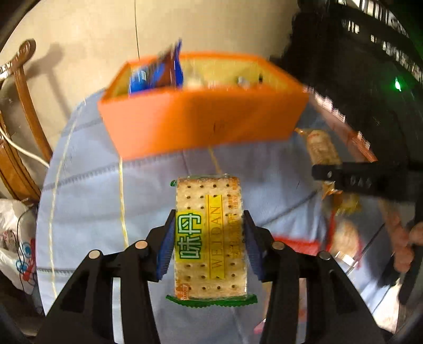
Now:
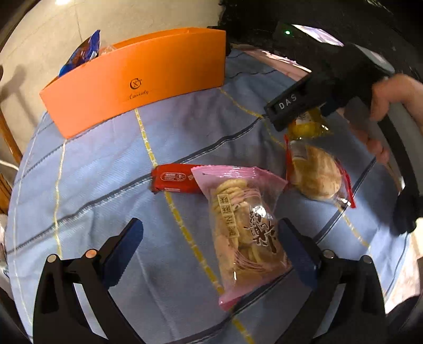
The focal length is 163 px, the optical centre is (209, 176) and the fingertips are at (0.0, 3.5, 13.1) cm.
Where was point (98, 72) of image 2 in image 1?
[183, 106]
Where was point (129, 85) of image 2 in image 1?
[211, 126]
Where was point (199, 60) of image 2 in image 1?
[279, 116]
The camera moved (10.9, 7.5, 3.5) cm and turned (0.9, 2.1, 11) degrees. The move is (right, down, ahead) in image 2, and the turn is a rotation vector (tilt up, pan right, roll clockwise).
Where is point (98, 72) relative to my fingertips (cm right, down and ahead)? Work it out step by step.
Match in image 1: (183, 106)
Lens distortion: too large to triangulate
Estimated depth ≈ 16.6 cm
Right of the camera ≈ -16.9 cm
Down from the camera ≈ -15.9 cm
From the fingertips = (right, down, depth) - fingertips = (-16.9, -15.9, 16.6) - (0.0, 3.5, 13.1) = (-16.9, -19.4, 3.5) cm
Is that point where the fingertips would close? no
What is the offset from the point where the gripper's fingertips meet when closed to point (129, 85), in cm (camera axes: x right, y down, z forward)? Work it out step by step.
Match in image 1: (211, 126)
Lens distortion: too large to triangulate
Estimated depth ≈ 21.1 cm
Right of the camera ≈ -13.1 cm
Down from the camera ≈ -14.8 cm
From the fingertips = (right, down, depth) - fingertips = (-13.1, -14.8, 21.1) - (0.0, 3.5, 13.1) = (-13.1, -18.3, 8.0) cm
Is that point where the fingertips would close? no
